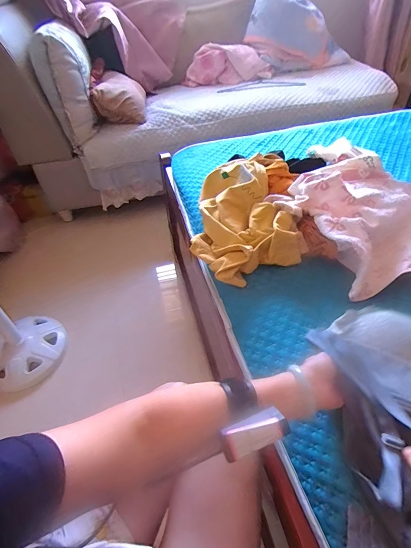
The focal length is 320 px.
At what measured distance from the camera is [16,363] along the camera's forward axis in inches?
40.24

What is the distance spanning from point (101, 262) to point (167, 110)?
772 millimetres

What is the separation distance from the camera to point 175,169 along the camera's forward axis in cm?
106.7

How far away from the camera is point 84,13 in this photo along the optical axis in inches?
53.86

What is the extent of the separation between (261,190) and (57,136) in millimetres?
1036

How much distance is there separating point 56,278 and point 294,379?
4.389 ft

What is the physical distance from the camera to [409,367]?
436 millimetres

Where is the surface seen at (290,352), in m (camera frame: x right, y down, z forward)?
(0.142, 0.132, 0.544)

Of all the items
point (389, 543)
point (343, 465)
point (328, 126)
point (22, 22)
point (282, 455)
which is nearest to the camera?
point (389, 543)

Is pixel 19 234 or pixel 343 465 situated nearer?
pixel 343 465

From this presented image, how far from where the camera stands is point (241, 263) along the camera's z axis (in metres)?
0.634

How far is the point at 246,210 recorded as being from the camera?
724 millimetres

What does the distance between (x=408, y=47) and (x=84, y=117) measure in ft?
7.267

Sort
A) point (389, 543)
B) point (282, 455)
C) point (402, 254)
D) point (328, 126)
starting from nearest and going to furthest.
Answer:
point (389, 543), point (282, 455), point (402, 254), point (328, 126)

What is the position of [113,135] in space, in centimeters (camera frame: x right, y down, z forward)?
(-39.9, -60.3, 141.3)

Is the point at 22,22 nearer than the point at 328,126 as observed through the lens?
No

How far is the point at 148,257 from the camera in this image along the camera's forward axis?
62.62 inches

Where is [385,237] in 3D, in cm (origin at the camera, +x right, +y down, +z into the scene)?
(39.9, -8.0, 71.8)

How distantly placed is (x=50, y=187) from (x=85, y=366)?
33.80 inches

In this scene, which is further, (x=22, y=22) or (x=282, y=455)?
(x=22, y=22)

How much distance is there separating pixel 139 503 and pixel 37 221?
4.580ft

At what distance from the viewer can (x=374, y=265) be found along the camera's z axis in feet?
2.219

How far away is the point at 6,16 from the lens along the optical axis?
1220mm
